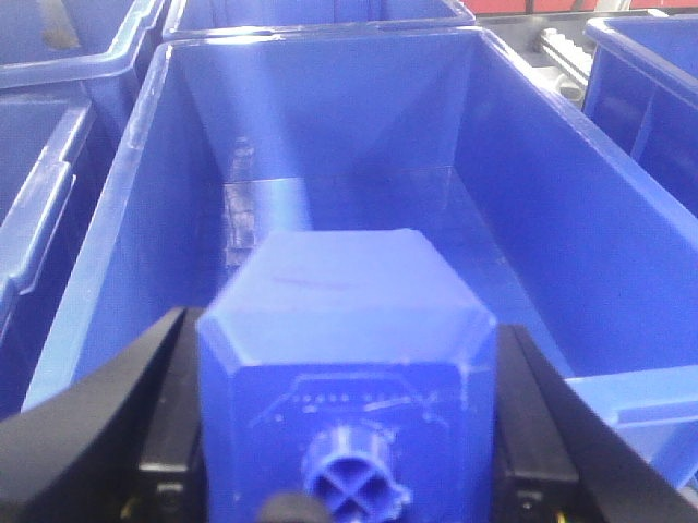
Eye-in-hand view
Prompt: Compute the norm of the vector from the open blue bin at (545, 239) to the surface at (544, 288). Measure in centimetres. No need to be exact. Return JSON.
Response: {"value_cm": 4}

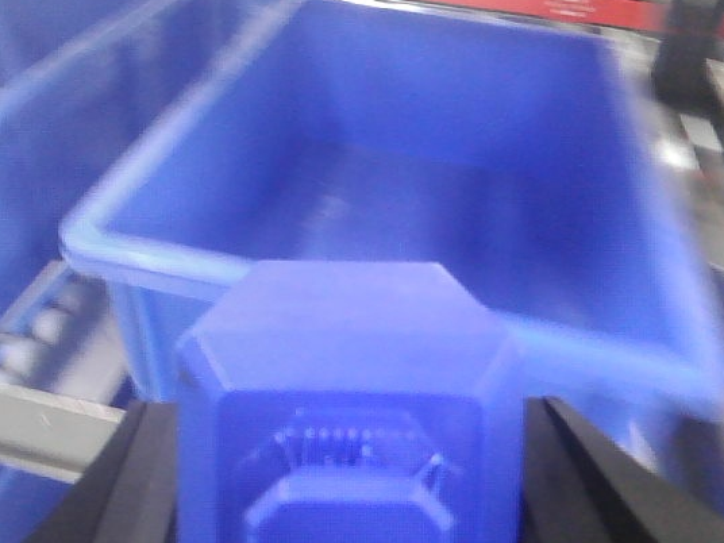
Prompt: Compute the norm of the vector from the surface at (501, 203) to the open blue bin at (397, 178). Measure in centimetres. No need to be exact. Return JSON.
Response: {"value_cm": 11}

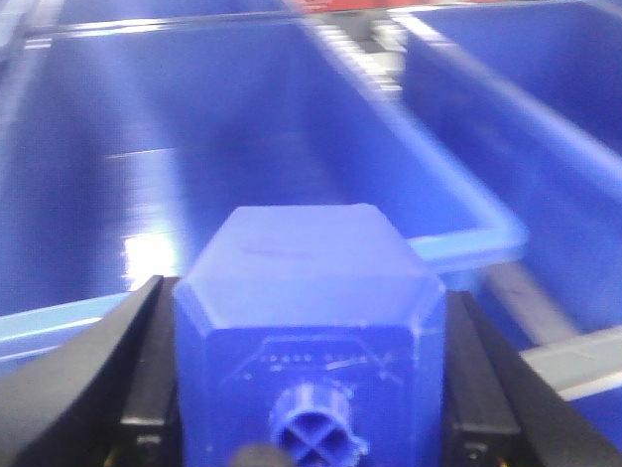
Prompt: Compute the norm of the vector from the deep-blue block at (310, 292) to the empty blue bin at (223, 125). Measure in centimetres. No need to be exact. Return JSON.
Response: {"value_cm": 65}

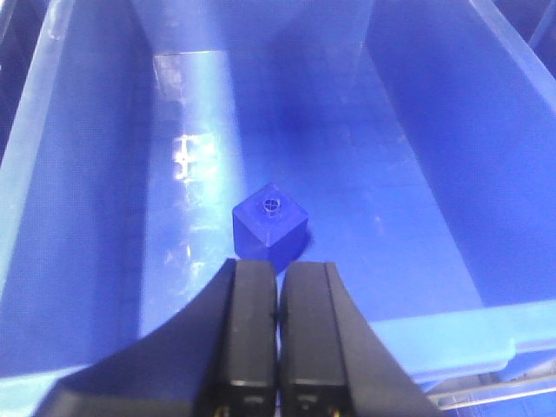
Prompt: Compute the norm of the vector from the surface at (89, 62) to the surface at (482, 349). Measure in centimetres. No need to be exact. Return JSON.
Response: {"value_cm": 34}

